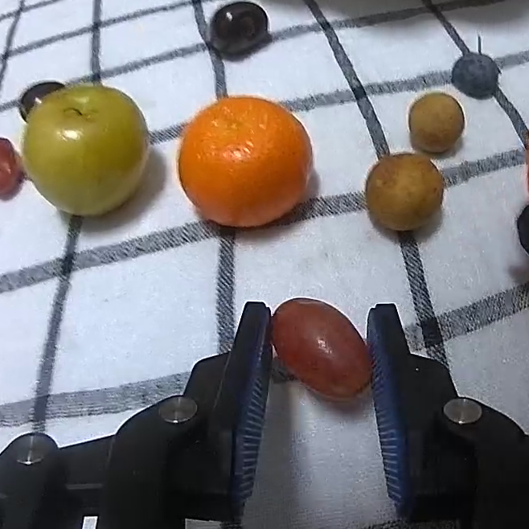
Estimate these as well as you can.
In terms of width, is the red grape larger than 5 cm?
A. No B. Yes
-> A
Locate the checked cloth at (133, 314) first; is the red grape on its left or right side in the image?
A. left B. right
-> B
